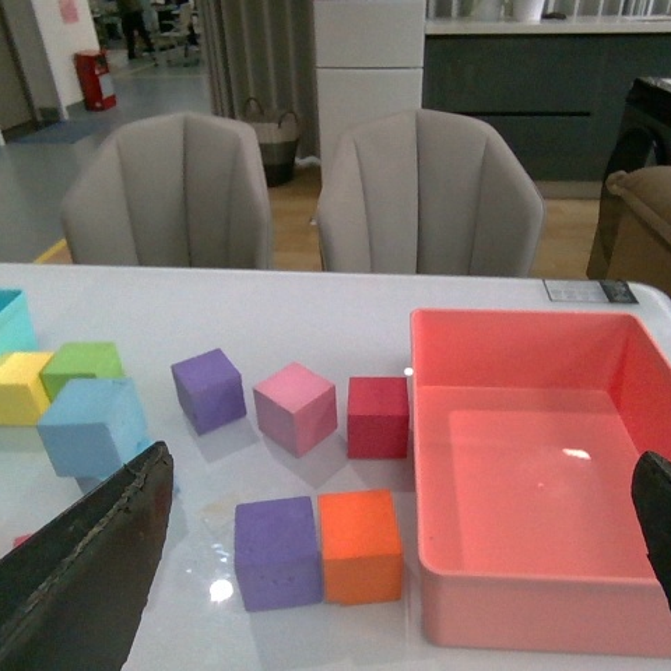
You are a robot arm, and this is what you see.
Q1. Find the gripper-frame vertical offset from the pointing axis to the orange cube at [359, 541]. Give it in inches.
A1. 10.4 down

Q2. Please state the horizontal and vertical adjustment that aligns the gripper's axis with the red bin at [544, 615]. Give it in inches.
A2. 4.6 to the right, 10.8 down

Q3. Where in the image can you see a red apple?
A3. not in frame

